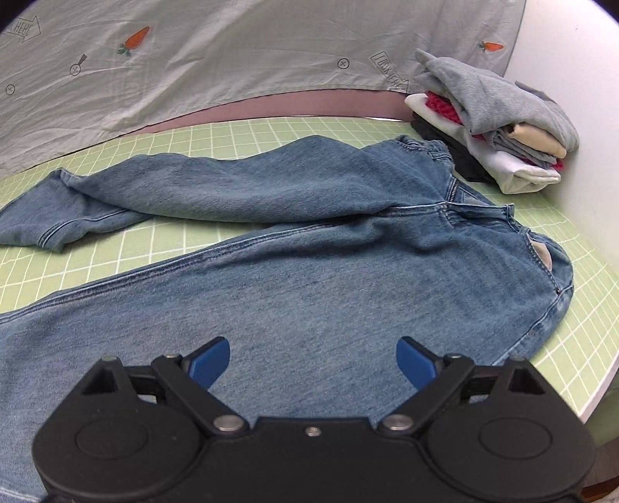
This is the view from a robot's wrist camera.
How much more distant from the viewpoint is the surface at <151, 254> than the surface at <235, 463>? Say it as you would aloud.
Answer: nine inches
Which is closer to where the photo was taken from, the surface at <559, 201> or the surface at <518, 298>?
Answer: the surface at <518, 298>
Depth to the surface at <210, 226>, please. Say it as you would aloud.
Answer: twelve inches
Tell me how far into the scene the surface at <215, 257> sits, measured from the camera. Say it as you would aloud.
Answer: ten inches
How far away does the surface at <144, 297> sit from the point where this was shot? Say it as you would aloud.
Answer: nine inches
